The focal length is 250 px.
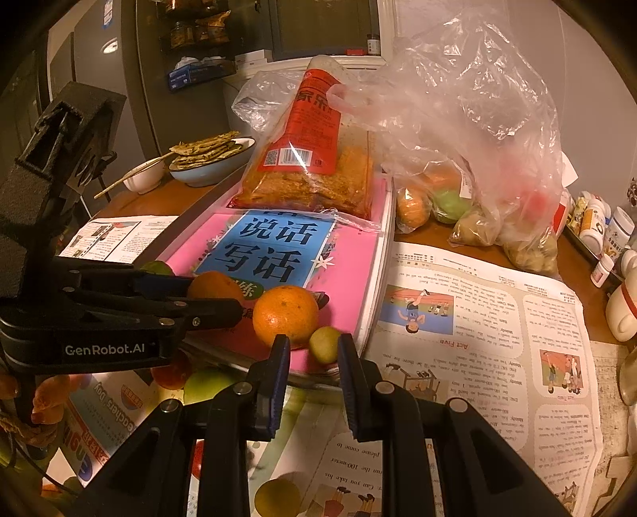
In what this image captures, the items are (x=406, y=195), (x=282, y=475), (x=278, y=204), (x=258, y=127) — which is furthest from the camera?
(x=258, y=127)

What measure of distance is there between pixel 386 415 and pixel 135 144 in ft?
3.574

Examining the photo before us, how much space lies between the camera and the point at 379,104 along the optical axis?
0.684ft

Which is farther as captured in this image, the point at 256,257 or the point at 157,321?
the point at 256,257

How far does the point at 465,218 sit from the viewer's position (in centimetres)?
23.3

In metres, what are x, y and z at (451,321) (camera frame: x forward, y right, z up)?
(0.172, 0.108, -0.035)

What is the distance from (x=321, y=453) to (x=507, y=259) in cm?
27.1

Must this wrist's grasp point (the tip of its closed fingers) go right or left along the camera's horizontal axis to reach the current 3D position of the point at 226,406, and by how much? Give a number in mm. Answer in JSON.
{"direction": "left", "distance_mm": 30}

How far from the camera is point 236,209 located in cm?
28.8

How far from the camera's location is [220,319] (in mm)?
136

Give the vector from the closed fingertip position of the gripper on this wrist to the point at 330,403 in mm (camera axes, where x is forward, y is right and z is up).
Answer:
(9, 8, -42)

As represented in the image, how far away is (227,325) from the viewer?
0.143 meters

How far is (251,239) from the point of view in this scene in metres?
0.248

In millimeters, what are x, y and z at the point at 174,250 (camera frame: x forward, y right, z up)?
(244, -161, 31)

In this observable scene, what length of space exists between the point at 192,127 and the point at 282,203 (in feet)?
3.424

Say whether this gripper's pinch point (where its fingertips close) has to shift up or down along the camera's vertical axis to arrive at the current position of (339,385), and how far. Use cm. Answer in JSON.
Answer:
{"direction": "down", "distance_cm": 1.8}

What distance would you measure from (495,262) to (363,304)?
169 millimetres

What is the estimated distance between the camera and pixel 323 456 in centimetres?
11.6

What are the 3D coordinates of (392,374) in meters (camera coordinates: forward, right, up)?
(0.150, 0.051, -0.065)

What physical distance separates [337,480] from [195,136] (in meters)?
1.298

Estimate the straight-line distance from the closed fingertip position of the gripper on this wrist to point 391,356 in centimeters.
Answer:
6.3

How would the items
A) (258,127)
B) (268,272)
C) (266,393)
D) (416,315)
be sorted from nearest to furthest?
1. (266,393)
2. (416,315)
3. (268,272)
4. (258,127)

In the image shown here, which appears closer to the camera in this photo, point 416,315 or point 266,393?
point 266,393

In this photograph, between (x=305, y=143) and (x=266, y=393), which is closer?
(x=266, y=393)

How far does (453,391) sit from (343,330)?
0.090 m

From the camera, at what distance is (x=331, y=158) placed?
248 millimetres

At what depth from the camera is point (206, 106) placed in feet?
3.042
